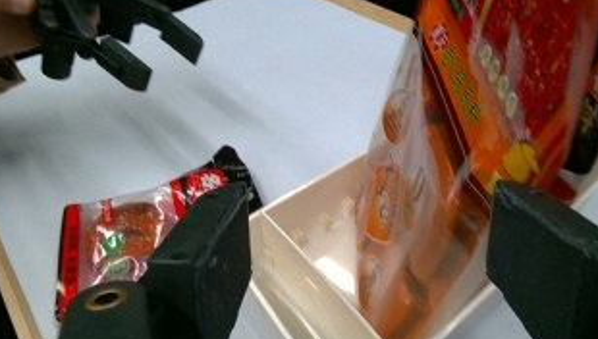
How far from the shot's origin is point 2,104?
19.41 inches

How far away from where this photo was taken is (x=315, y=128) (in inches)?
17.04

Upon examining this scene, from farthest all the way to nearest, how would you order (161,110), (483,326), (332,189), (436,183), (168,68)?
(168,68) > (161,110) > (332,189) > (483,326) > (436,183)

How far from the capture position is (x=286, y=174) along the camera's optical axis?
38.7 centimetres

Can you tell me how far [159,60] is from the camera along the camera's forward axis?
0.55 meters

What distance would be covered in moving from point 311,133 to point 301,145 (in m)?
0.02

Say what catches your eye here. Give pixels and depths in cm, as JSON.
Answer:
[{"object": "bin", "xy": [311, 334], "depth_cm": 27.2}, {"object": "orange packet", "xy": [504, 74], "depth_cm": 13.0}]

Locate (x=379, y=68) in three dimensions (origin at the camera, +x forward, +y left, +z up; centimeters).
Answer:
(51.0, -9.9, 12.4)

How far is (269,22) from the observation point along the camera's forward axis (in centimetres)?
61.9

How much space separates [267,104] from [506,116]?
36.3 centimetres

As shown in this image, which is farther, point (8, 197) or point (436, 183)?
point (8, 197)

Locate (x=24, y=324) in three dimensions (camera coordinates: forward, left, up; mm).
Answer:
(304, 190, -108)

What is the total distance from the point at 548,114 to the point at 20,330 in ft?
1.14

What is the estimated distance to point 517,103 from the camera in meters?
0.11

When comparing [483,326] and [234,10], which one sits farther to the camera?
[234,10]

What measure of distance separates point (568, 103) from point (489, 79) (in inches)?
2.62

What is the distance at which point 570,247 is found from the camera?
66 mm

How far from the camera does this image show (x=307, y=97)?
474 millimetres
